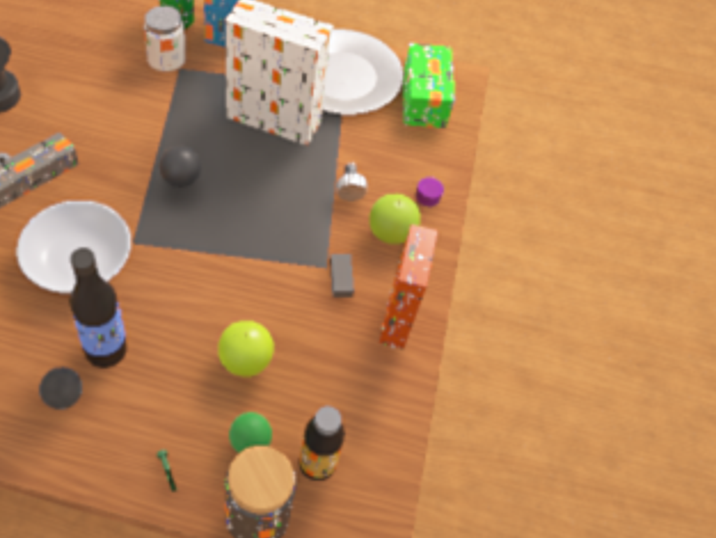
Which lies at the greater depth: the plate seen at <360, 74> or the spot at pixel <584, 355>? Tell me briefly.
The spot at pixel <584, 355>, I'd say.

What distance separates the plate seen at <360, 74> from the box seen at <428, 85>? Answer in a sentence.
My estimate is 0.15 m.

depth from camera for the box seen at <428, 85>
Answer in a sentence.
It's about 1.42 m away.

i need the depth for the bottle seen at <321, 445>
Tell me briefly.
Close to 1.00 m.

From where this photo was taken, how far away is the spot at pixel <28, 120>? Answer in a sentence.
It's about 1.36 m away.

State how much farther from the camera the spot at pixel <165, 193> is than the spot at pixel <319, 420>. Answer in a sentence.
It's 0.33 m deeper.

The spot at pixel <113, 355> — depth? Tell me briefly.
Around 1.11 m.

The spot at pixel <21, 257> — depth? Tell me briefly.
Approximately 1.17 m.

